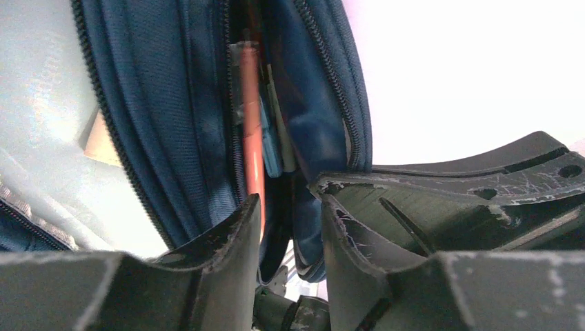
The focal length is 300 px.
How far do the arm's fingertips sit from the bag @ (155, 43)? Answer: Close to 91 millimetres.
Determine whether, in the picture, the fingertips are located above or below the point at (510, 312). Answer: The fingertips appear above the point at (510, 312) in the picture.
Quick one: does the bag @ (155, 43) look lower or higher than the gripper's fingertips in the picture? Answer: In the picture, the bag @ (155, 43) appears higher than the gripper's fingertips.
